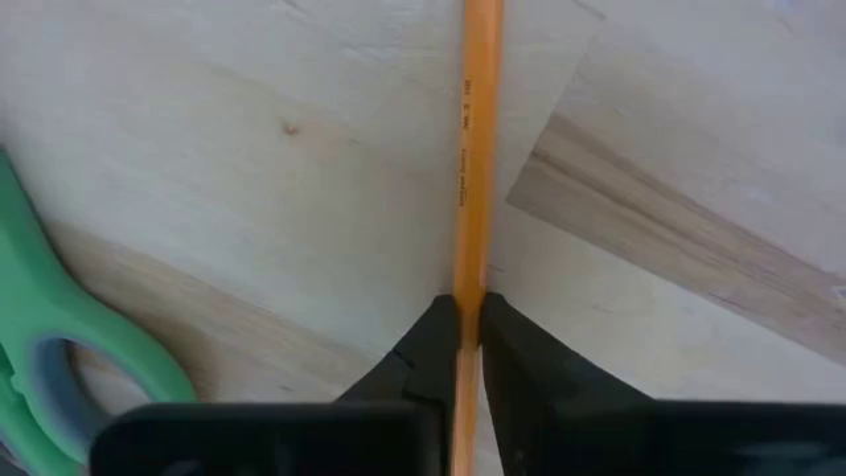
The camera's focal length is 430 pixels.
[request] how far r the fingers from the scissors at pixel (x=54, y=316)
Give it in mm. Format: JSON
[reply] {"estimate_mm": 95}
